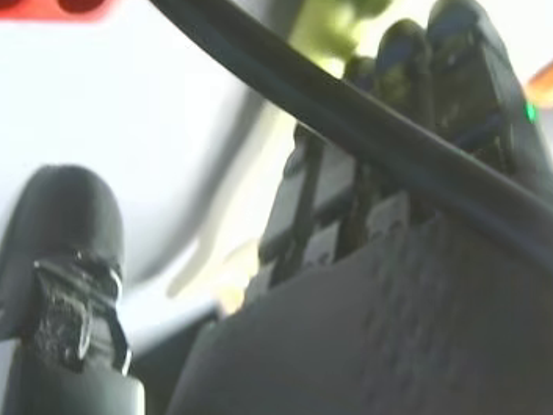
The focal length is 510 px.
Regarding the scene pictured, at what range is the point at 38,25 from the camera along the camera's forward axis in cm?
13.2

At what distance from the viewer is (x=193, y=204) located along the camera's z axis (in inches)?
12.54

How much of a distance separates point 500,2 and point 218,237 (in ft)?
0.703

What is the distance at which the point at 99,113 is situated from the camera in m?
0.183

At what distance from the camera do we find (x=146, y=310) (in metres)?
0.552

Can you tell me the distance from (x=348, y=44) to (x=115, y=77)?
0.257ft

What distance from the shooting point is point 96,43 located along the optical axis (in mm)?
148

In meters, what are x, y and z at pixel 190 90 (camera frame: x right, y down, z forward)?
(-0.033, -0.046, 0.195)

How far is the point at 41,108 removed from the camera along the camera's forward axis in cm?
16.6

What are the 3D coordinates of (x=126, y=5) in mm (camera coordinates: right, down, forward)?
(-42, -57, 140)

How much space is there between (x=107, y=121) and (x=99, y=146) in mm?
18

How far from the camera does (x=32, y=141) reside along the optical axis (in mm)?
180

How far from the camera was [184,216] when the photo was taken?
33.1 centimetres

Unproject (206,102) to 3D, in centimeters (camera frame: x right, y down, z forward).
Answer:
(-2.9, -4.4, 20.9)

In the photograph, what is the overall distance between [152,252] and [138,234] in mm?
55

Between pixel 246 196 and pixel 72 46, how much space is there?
0.159 meters

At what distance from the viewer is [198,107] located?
0.210m
